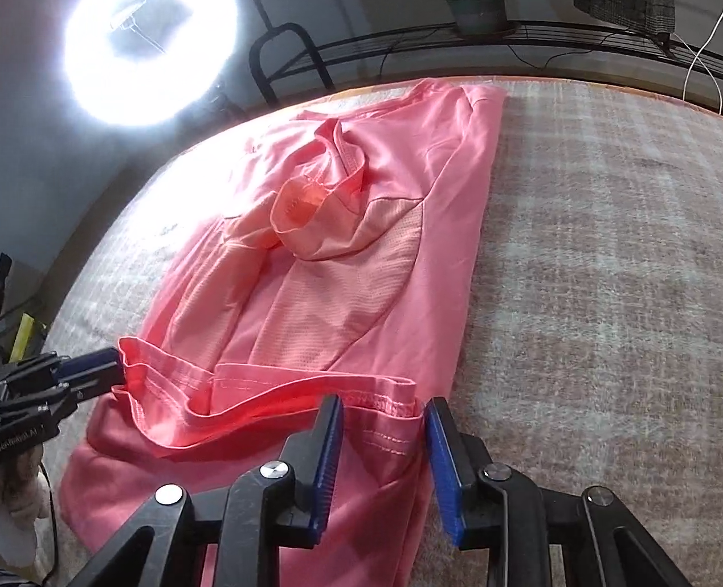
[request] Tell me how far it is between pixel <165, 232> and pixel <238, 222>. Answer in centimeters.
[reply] 17.9cm
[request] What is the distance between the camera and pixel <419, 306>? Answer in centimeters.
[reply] 15.7cm
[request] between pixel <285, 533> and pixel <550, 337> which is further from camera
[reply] pixel <550, 337>
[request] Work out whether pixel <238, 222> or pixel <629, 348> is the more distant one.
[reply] pixel <238, 222>
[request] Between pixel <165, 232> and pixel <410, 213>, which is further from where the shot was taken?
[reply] pixel <165, 232>
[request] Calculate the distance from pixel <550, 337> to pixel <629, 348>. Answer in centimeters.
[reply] 3.8cm
